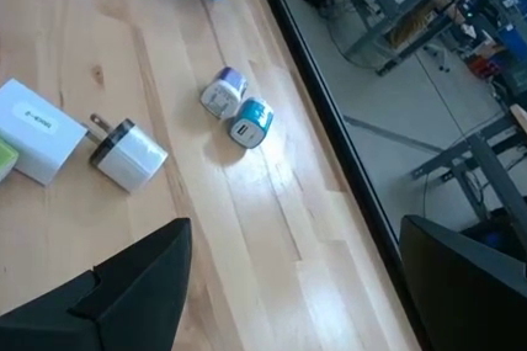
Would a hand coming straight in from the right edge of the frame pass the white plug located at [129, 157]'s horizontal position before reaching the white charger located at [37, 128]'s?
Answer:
yes
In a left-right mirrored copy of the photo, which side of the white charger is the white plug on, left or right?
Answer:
left
